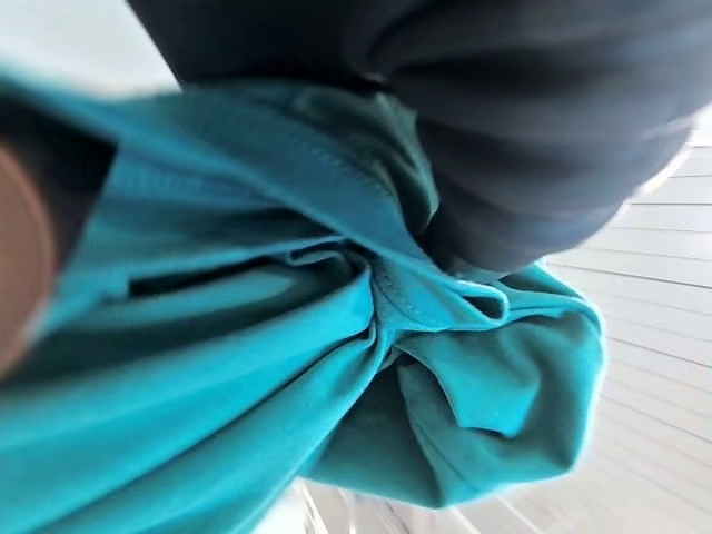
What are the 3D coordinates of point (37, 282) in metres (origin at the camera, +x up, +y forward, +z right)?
(0.001, 0.074, -0.069)

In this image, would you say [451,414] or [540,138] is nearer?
[540,138]

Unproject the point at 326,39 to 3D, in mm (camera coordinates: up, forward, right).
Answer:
(61, 87, -9)

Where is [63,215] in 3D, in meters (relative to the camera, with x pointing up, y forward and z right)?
(0.015, 0.075, -0.064)

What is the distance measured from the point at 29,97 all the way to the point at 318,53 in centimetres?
6.2

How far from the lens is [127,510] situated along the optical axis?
0.272ft

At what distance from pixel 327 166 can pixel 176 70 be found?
52 millimetres

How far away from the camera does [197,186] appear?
0.09m

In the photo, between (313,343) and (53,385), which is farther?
(313,343)

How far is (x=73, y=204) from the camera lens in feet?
0.25

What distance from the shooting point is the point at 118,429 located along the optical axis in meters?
0.08

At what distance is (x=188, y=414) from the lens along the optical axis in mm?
88

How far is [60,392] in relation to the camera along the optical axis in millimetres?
72

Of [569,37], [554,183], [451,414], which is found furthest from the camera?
[451,414]

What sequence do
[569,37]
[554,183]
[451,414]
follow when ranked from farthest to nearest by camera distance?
[451,414] → [554,183] → [569,37]

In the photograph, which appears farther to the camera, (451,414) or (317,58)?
(451,414)

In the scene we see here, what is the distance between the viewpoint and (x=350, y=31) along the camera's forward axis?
70 mm

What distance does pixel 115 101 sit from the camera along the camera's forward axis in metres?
0.07

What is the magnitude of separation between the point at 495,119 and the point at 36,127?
0.09 meters

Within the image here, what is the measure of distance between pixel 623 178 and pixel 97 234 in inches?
4.63

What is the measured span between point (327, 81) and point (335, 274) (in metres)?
0.05

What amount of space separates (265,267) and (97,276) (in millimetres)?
38

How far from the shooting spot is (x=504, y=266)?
0.11 meters
